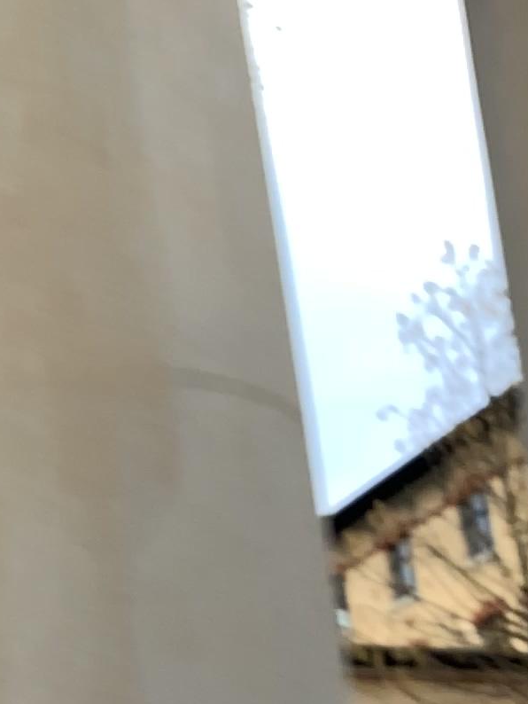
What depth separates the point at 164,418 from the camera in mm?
950

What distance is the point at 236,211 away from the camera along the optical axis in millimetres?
1080

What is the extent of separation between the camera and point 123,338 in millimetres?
971

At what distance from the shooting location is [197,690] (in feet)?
2.85

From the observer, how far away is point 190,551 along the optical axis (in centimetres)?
91

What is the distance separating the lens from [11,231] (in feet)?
3.29

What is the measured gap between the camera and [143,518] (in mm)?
912

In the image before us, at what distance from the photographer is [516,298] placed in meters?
1.56

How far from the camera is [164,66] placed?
1.11 meters
